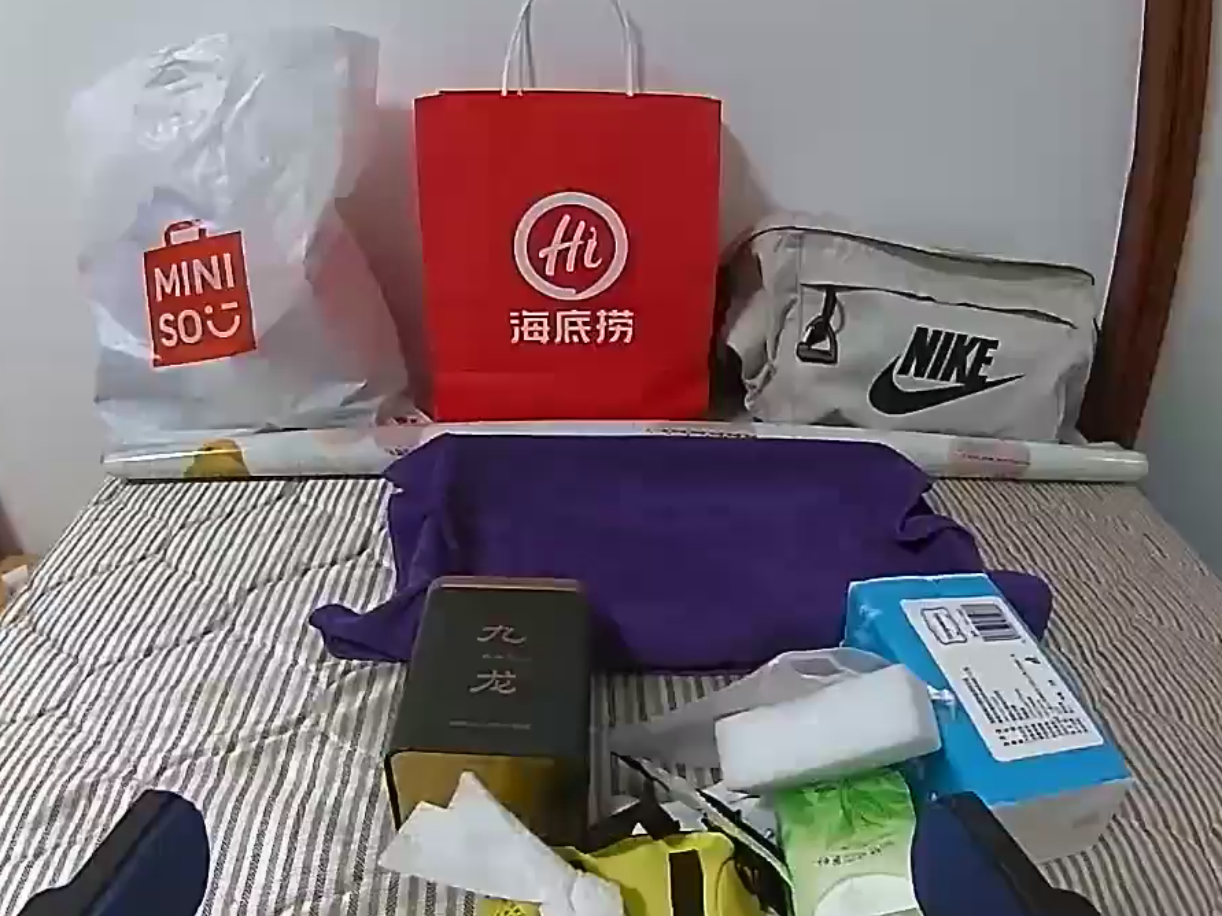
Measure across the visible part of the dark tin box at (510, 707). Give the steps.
Real size ≈ 7.9 cm
Endpoints: (399, 697), (591, 715)
Size in the image = √((591 - 399)² + (715 - 697)²) = 193 px
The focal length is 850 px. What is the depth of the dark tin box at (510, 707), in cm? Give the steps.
Distance = focal length × real size / size in the image = 850 × 7.9 / 193 = 34.8 cm
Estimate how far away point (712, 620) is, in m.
0.431
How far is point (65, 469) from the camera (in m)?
0.796
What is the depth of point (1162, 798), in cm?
35.1
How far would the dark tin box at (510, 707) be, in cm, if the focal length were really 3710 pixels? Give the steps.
Distance = focal length × real size / size in the image = 3710 × 7.9 / 193 = 151.9 cm
